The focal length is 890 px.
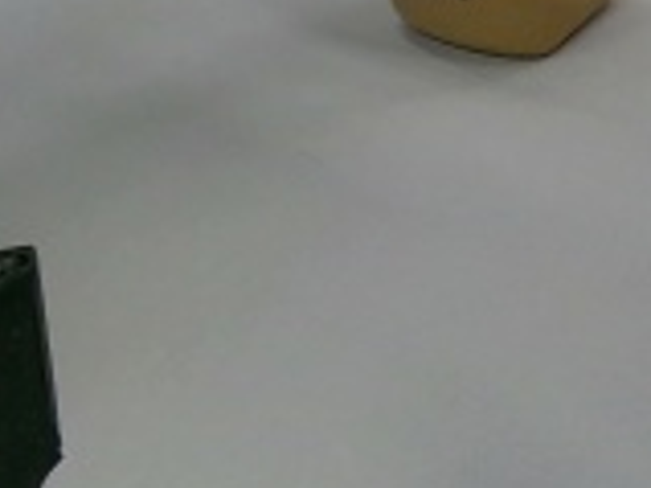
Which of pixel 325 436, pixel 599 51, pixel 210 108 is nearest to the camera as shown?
pixel 325 436

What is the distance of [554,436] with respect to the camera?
18.7cm

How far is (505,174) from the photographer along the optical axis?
256 mm

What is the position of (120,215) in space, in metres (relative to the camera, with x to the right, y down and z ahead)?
(-0.064, -0.009, 0.288)

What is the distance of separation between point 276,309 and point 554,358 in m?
0.075

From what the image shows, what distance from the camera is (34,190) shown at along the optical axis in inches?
12.27

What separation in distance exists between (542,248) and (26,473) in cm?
16.7

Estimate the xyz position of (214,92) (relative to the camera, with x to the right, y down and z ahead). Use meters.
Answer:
(-0.040, -0.056, 0.333)

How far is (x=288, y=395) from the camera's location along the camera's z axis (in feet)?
0.703

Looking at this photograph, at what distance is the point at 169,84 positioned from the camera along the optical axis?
0.347m

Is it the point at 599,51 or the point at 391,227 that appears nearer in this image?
the point at 391,227

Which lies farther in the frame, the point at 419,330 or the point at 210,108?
the point at 210,108

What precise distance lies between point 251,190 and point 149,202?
34 mm

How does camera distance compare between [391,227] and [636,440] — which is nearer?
[636,440]

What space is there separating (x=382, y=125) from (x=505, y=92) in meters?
0.042

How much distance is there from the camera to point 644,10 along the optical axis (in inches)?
12.08

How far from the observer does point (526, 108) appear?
278 millimetres

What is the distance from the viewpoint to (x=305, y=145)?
0.292 metres

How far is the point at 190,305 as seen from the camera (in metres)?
0.247

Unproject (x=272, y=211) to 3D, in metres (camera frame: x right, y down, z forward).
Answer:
(-0.015, -0.010, 0.270)

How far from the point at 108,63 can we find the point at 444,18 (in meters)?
0.147

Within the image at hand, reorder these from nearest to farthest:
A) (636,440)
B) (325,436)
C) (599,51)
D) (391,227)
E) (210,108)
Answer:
(636,440)
(325,436)
(391,227)
(599,51)
(210,108)

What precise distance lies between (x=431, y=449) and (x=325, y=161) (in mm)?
117
